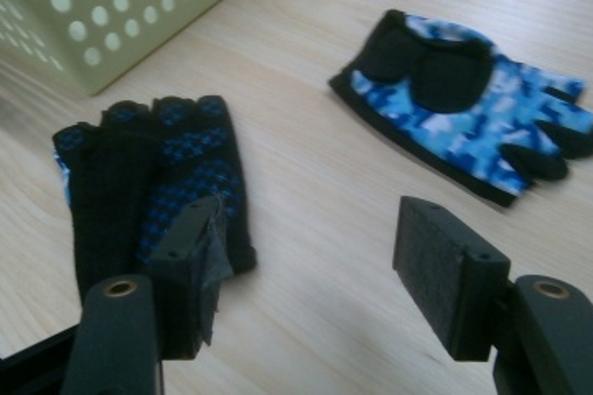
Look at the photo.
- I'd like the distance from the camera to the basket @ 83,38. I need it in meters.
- 0.189 meters
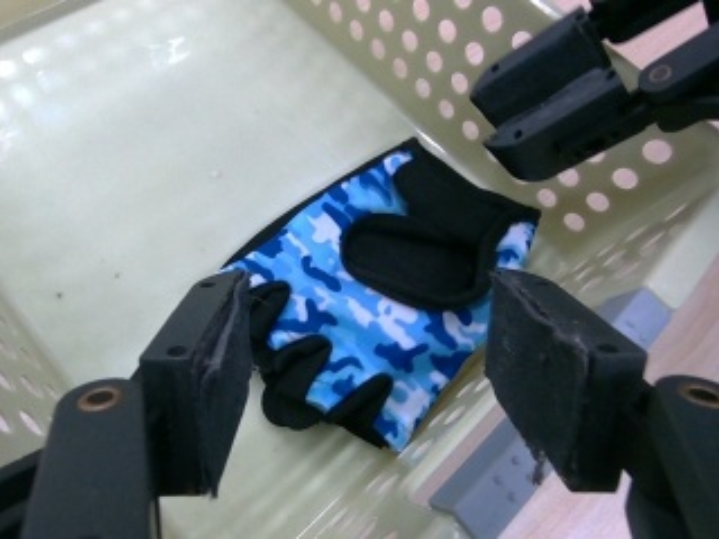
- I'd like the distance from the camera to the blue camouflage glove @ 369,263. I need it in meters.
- 0.183 meters
